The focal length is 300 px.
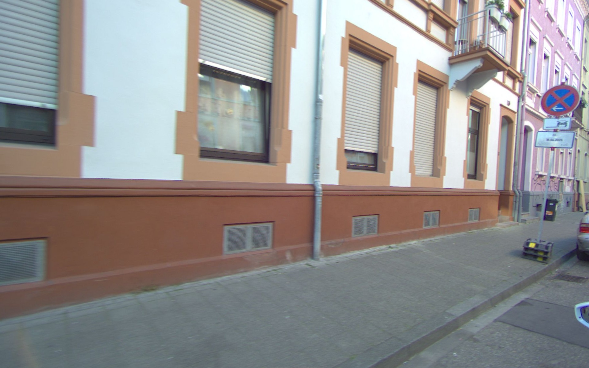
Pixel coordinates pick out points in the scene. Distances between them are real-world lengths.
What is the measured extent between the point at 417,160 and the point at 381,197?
2.01 metres

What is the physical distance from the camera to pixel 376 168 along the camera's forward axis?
6.40 m

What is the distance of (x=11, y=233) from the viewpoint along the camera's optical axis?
106 inches

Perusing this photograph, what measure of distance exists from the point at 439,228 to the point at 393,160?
266 centimetres

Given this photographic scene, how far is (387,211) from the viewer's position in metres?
6.40

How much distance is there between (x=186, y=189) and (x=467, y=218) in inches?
335

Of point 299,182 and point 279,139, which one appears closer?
point 279,139

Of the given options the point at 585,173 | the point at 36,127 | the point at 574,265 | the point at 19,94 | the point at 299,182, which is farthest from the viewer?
the point at 585,173

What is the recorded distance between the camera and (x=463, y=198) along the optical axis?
875 centimetres

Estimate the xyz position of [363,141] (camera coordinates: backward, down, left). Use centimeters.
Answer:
(-625, -89, -138)

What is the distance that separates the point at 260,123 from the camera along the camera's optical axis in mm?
4748

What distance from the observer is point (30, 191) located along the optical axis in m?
2.76

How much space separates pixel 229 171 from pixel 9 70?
2.35 m

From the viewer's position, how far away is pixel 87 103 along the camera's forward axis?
306cm

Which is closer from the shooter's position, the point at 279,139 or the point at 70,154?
the point at 70,154

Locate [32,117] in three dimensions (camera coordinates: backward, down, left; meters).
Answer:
(-3.15, -0.69, 2.75)

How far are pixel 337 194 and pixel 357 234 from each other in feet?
3.20

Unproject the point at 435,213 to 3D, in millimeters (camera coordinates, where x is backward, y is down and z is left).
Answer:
(-7821, 688, -3589)

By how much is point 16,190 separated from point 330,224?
4105 millimetres

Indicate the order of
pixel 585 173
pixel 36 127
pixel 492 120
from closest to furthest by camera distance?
pixel 36 127 → pixel 492 120 → pixel 585 173

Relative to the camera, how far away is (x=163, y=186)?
350 cm

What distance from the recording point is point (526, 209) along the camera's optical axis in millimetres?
12846

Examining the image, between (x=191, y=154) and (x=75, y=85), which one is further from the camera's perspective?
(x=191, y=154)
